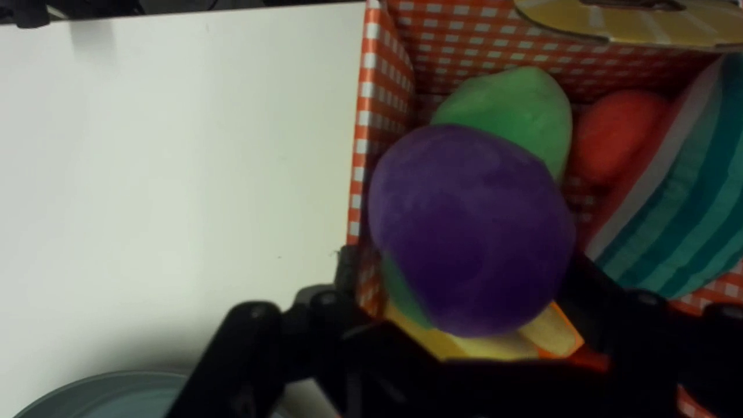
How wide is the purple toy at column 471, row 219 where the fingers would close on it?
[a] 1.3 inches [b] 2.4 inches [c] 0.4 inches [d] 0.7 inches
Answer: [b]
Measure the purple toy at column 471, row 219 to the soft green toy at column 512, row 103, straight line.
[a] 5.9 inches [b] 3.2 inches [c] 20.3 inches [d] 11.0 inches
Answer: [b]
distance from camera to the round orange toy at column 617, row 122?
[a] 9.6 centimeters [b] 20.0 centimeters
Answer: [b]
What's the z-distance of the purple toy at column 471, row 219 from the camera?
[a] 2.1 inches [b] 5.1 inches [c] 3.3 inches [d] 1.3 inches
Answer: [b]
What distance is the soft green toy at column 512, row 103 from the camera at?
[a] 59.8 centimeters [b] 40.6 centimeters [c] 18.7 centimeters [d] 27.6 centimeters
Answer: [c]
